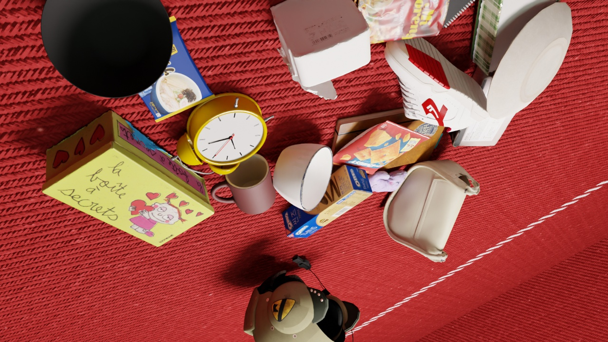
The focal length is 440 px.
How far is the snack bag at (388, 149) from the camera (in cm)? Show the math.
Endpoints: (333, 162), (433, 140)
Physical size: about 18.4 cm
Size in the image = sqrt((433 - 333)^2 + (162 - 140)^2) = 102 px
Distance from the camera = focal length * physical size / size in the image = 440 * 18.4 / 102 = 79.4 cm
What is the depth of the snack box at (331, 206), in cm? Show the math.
Endpoints: (285, 228), (366, 173)
Physical size: about 19.2 cm
Size in the image = sqrt((366 - 285)^2 + (228 - 173)^2) = 98 px
Distance from the camera = focal length * physical size / size in the image = 440 * 19.2 / 98 = 86.2 cm
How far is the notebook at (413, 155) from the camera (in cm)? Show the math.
Endpoints: (332, 148), (444, 129)
Physical size: about 21.6 cm
Size in the image = sqrt((444 - 332)^2 + (148 - 129)^2) = 114 px
Distance from the camera = focal length * physical size / size in the image = 440 * 21.6 / 114 = 83.4 cm
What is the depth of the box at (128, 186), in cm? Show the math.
Endpoints: (62, 140), (184, 231)
Physical size: about 22.4 cm
Size in the image = sqrt((184 - 62)^2 + (231 - 140)^2) = 152 px
Distance from the camera = focal length * physical size / size in the image = 440 * 22.4 / 152 = 64.8 cm
